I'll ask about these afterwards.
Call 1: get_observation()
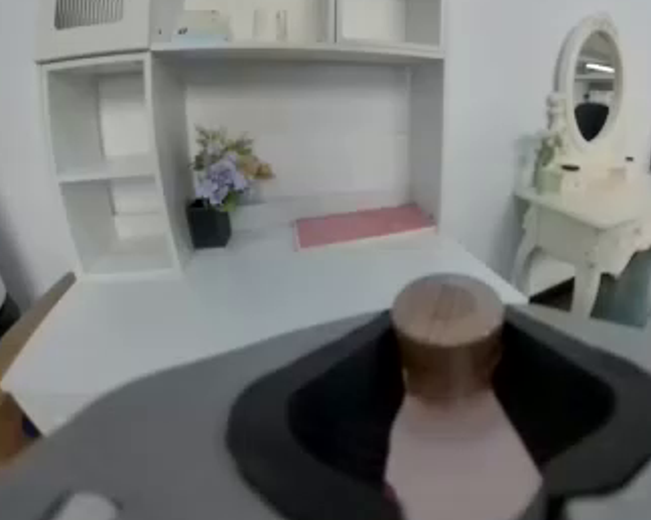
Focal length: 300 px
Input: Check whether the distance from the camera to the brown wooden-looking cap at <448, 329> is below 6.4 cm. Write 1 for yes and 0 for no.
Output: 0
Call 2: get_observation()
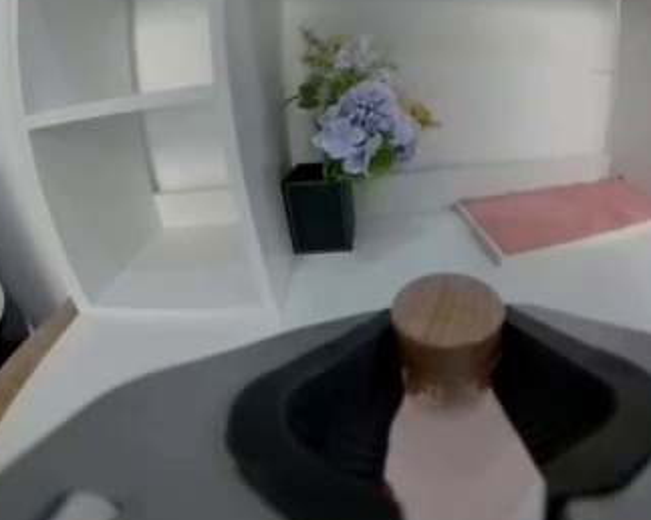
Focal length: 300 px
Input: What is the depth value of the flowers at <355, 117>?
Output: In camera coordinates, the flowers at <355, 117> has a depth of 29.2 cm.
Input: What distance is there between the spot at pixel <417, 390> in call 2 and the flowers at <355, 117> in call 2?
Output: A straight line from the spot at pixel <417, 390> in call 2 to the flowers at <355, 117> in call 2 would be 26.5 cm long.
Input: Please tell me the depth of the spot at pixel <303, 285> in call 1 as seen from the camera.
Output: The spot at pixel <303, 285> in call 1 sits 73.1 cm from the camera.
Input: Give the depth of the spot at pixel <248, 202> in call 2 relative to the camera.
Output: The distance from the camera to the spot at pixel <248, 202> in call 2 is 31.1 cm.
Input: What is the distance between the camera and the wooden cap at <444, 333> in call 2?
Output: From where the picture was taken, the wooden cap at <444, 333> in call 2 is about 9.6 cm away.
